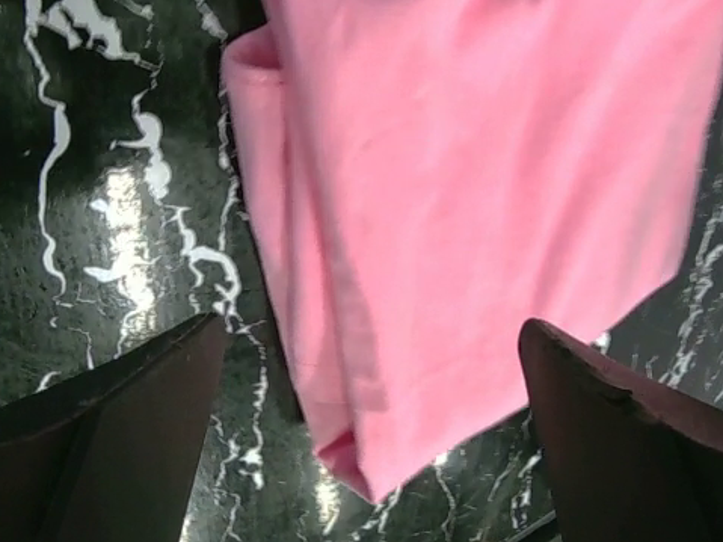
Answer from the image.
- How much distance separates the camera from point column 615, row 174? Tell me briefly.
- Looks like 272mm.
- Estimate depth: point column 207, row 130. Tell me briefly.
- 197mm from the camera.
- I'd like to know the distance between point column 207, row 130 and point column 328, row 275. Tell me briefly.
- Roughly 64mm in a straight line.
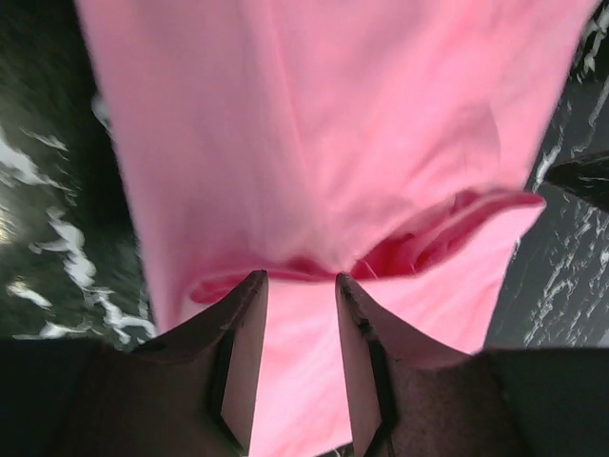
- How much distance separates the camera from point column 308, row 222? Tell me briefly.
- Looks like 151mm.
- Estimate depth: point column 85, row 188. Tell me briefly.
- 133mm from the camera.
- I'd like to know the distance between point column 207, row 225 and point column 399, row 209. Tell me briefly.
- Roughly 87mm in a straight line.
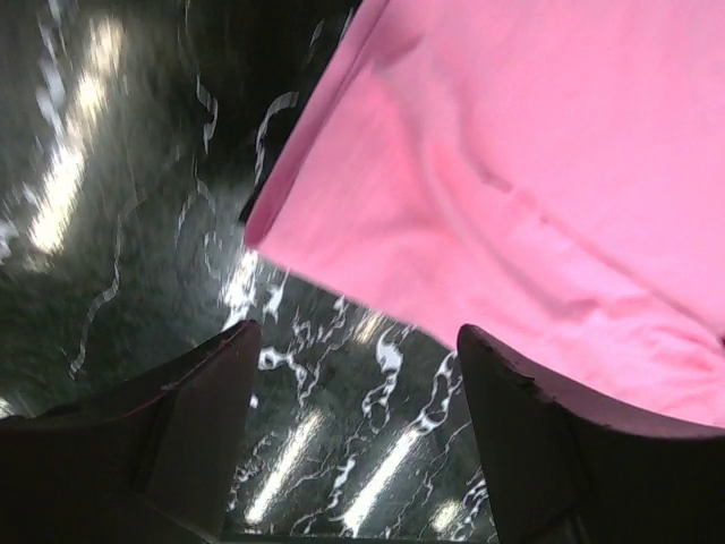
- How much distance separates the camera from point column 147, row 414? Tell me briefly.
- Looks like 73mm.
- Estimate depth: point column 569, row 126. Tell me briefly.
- 235mm from the camera.
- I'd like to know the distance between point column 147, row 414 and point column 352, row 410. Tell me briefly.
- Roughly 231mm in a straight line.
